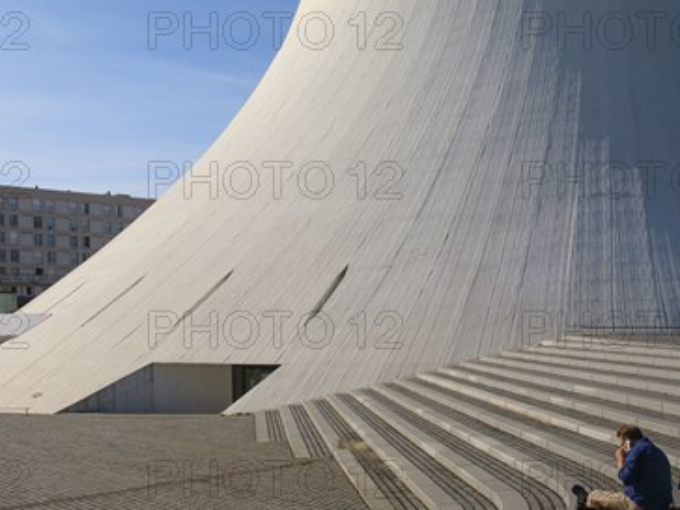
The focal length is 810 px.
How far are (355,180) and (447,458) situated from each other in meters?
10.2

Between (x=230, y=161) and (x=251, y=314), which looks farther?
(x=230, y=161)

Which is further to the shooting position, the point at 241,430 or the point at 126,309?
the point at 126,309

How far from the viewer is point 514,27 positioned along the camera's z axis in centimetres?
1752

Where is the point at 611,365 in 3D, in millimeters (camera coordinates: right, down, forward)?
(3415, 1383, 10241)

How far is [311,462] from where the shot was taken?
8.26 metres

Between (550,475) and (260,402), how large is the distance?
7.35 metres

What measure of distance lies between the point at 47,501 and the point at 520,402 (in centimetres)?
500

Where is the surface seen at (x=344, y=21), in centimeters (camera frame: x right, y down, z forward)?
(12, -586, 2012)

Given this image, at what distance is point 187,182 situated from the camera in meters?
20.5

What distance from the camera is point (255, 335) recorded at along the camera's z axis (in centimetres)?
1463

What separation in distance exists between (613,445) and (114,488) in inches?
177

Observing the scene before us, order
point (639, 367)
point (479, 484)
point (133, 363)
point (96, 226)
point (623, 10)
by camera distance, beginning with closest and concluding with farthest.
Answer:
1. point (479, 484)
2. point (639, 367)
3. point (133, 363)
4. point (623, 10)
5. point (96, 226)

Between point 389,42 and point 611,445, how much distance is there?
1366 centimetres

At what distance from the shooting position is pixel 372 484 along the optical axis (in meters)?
6.86

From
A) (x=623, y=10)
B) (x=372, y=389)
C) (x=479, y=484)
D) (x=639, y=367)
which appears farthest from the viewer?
(x=623, y=10)

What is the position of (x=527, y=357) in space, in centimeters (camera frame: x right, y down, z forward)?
(273, 149, 1182)

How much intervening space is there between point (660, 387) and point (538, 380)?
177 centimetres

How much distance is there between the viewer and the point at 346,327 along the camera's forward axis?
559 inches

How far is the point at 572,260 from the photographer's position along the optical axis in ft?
46.7

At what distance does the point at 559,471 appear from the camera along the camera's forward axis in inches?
249

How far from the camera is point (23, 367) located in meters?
16.3

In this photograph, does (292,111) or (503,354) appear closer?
(503,354)
